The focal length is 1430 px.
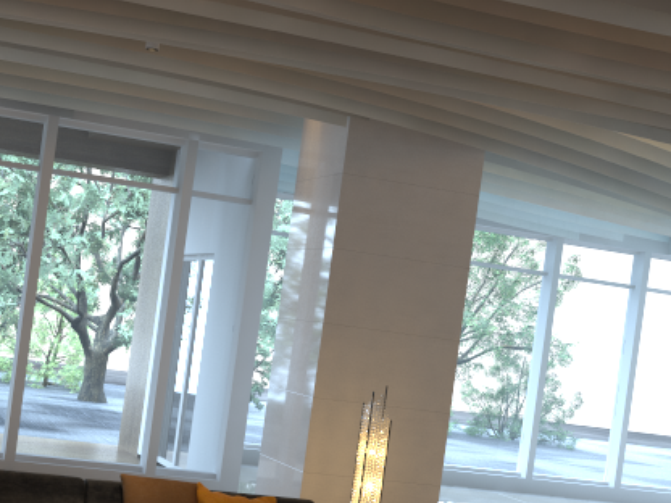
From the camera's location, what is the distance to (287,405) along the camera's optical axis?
1239 centimetres

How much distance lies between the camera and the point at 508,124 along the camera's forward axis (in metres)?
12.0

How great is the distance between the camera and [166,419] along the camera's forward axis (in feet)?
46.3

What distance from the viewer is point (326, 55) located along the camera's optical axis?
30.6 ft

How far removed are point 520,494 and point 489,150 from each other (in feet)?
26.6

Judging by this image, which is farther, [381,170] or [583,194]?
[583,194]

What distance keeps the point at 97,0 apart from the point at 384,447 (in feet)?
13.3

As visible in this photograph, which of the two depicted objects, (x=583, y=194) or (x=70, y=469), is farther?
(x=583, y=194)

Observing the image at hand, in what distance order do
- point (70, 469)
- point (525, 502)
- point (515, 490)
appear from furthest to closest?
point (515, 490) → point (525, 502) → point (70, 469)

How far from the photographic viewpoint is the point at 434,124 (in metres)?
11.7

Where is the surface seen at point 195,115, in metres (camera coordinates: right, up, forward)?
(-1.29, 1.25, 13.18)

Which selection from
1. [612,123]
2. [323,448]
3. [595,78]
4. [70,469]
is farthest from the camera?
[70,469]

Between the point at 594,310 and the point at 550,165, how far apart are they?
744 cm

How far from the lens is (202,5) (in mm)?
8268

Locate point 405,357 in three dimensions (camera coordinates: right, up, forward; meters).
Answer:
(0.59, -0.90, 12.09)

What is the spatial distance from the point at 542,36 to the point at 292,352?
4.90 meters

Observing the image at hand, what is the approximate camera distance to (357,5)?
26.1ft

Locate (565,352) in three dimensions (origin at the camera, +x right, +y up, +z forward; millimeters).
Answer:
(3170, -1405, 19951)

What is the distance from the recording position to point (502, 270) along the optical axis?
19635 millimetres

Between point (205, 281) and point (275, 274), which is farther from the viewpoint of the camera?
point (275, 274)

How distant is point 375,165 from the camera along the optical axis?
12.0 meters

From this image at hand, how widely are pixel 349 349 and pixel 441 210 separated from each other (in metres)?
1.42

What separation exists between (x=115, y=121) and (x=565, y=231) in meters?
7.88
